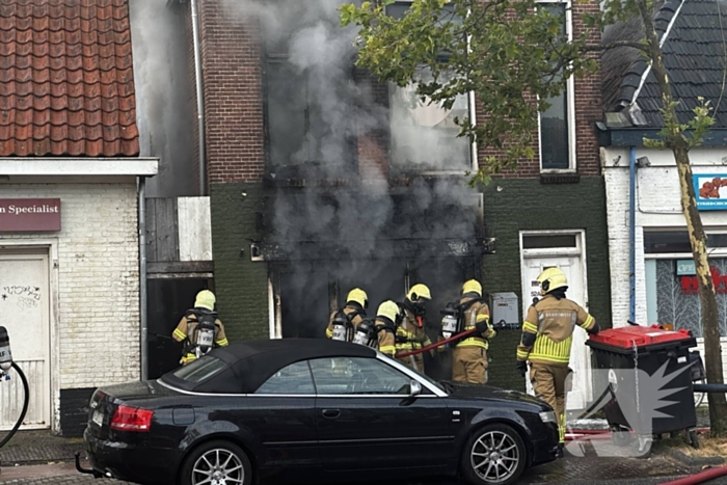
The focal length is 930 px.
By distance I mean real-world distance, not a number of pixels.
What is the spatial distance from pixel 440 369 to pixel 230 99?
185 inches

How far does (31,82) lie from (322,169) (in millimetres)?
3891

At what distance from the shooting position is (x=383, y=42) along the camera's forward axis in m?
10.3

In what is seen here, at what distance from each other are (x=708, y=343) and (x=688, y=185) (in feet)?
5.60

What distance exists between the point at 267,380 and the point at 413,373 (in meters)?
1.35

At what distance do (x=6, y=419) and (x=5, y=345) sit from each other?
8.84 feet

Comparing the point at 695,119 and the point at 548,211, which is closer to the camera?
the point at 695,119

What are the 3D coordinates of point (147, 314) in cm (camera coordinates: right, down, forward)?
(-281, 93, 1215)

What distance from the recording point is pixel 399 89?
43.0 feet

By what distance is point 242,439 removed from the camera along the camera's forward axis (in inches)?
303

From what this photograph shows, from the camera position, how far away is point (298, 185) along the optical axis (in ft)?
40.8

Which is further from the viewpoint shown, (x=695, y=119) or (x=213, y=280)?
(x=213, y=280)

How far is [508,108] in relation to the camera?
10.4 metres

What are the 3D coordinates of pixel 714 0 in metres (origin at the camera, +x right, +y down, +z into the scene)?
(5.55, -3.83, 14.77)

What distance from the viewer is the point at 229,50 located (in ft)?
41.1

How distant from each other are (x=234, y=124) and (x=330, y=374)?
17.4ft

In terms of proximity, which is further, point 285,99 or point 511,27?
point 285,99

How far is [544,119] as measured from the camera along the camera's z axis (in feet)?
44.5

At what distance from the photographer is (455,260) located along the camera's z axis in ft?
42.5

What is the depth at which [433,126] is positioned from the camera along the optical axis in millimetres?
13242

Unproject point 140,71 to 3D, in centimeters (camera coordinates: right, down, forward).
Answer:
(-358, -276, 1499)
